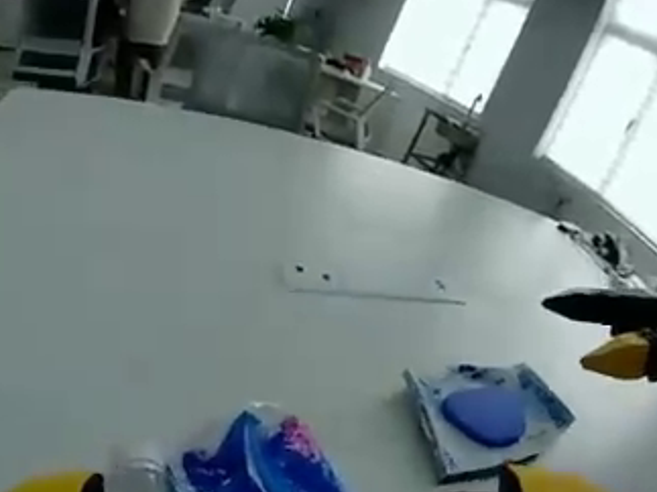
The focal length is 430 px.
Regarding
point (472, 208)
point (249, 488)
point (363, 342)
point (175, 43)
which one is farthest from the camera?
point (175, 43)

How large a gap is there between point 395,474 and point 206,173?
1.638 feet

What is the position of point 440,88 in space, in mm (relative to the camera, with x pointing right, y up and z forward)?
(1035, 1464, 3693)

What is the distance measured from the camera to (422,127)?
3.262 m

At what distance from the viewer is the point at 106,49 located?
2157 millimetres

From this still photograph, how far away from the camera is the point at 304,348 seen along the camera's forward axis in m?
0.383

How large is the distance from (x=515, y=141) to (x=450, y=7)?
5.737 ft

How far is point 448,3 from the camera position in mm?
3636

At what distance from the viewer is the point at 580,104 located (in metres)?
2.460

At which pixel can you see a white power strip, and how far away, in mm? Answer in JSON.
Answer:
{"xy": [373, 285], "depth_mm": 532}

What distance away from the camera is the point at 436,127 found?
3156mm

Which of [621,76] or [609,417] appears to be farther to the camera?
[621,76]

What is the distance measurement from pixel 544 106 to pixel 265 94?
213.0 cm

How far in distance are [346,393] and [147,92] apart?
2075mm

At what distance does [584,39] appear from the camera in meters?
2.349

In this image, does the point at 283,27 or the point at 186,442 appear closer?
the point at 186,442

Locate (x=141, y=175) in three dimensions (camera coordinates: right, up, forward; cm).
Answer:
(-25.5, 10.1, 54.7)

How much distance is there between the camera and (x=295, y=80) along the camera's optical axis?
61.29 inches

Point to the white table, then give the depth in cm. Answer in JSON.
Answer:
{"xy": [66, 271], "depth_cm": 33.8}
